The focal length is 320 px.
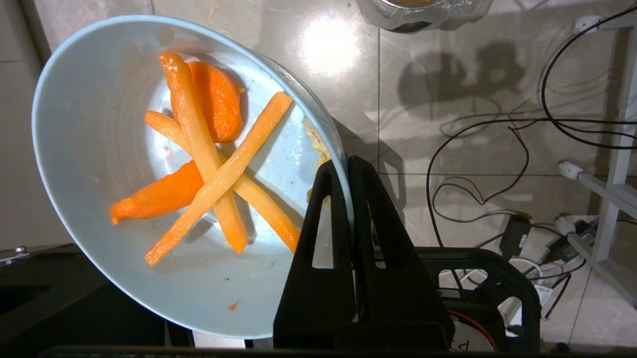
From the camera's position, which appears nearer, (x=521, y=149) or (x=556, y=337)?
(x=521, y=149)

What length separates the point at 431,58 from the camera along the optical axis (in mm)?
786

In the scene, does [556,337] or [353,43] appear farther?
[556,337]

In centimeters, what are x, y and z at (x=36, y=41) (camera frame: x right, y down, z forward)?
(-84.9, -41.6, 95.4)

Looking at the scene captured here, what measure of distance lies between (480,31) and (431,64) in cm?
12.8

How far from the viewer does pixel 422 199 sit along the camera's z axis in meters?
0.921

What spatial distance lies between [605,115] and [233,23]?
947 mm

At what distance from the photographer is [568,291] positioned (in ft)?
3.119

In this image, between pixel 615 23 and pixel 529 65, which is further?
pixel 529 65

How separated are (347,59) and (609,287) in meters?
0.995

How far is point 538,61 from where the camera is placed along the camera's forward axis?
29.38 inches

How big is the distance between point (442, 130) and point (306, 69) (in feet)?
1.288

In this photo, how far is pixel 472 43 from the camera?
29.86 inches

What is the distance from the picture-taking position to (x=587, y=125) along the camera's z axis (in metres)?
0.775

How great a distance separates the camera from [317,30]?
810mm

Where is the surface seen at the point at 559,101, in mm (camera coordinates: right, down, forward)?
(575, -191, 767)

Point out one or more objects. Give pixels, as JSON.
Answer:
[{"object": "dish", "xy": [99, 164]}]

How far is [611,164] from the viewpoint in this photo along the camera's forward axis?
684 millimetres
